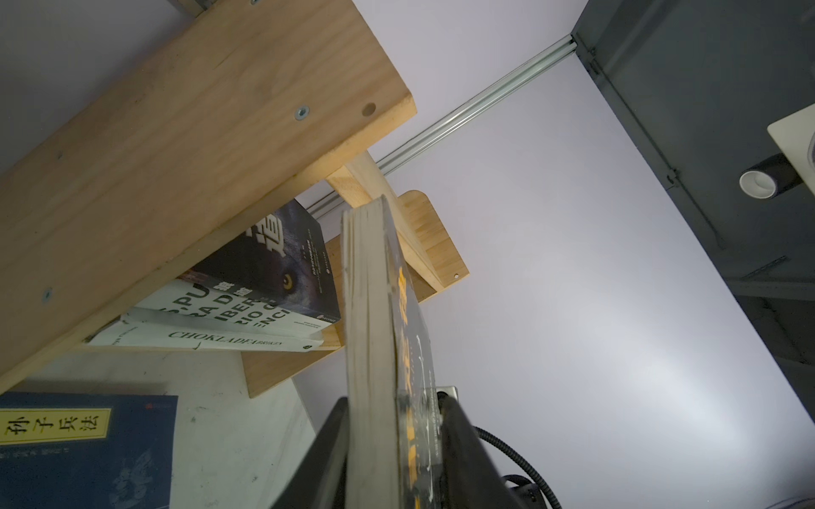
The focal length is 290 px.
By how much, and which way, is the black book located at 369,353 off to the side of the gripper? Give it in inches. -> left by 0.3
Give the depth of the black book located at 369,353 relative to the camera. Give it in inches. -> 3.1
